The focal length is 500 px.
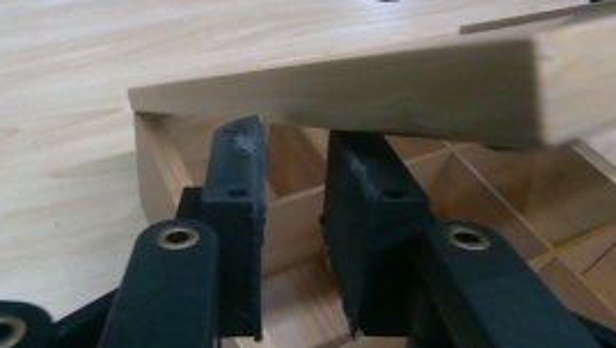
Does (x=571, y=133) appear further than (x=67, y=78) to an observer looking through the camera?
No

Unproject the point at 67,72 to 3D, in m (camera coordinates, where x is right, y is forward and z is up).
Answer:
(-0.190, 0.369, 0.080)

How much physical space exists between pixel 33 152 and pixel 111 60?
0.114 metres

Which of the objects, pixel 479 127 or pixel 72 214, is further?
pixel 72 214

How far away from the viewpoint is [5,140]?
311 millimetres

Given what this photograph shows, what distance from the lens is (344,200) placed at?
9.1cm

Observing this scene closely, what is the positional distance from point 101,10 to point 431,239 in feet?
1.470

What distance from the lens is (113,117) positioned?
34.5 cm

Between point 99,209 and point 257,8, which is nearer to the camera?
point 99,209

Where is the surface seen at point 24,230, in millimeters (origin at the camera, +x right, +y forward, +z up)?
(-164, 271, -33)

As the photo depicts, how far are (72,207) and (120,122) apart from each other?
7.9cm

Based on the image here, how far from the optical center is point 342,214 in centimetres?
9.2

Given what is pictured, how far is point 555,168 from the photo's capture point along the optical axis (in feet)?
0.977

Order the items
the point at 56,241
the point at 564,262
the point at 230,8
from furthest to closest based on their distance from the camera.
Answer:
the point at 230,8
the point at 56,241
the point at 564,262

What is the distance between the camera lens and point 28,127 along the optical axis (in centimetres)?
32.4

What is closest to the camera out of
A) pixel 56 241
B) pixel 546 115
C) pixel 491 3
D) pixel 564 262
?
pixel 546 115

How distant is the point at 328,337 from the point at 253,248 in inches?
7.76

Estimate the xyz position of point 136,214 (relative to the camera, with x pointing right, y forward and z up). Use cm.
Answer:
(-10.5, 29.4, -2.4)

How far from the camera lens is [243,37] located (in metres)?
0.445

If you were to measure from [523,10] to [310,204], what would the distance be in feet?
1.473

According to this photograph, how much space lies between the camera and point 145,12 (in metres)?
0.445

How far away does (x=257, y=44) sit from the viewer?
441 millimetres

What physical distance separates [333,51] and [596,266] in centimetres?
26.8
